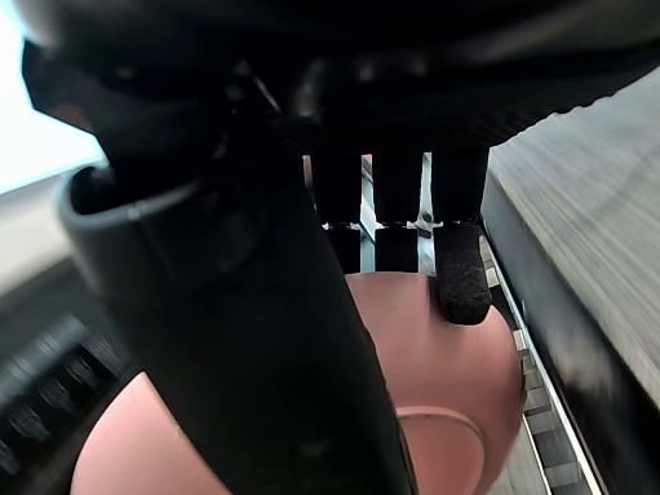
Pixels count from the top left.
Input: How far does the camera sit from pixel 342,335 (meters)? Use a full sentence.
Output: The range from the camera to pixel 342,335 is 0.064 meters.
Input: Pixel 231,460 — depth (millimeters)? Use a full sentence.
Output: From where the picture was taken, pixel 231,460 is about 66 millimeters away.
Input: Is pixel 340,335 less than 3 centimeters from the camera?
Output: Nope
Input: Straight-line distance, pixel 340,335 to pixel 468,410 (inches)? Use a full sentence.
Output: The distance from pixel 340,335 to pixel 468,410 is 2.8 inches.
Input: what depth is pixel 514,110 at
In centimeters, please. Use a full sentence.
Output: The z-distance from the camera to pixel 514,110 is 6.2 centimeters.
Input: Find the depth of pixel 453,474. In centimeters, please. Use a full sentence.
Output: The distance from the camera to pixel 453,474 is 11.9 centimeters.
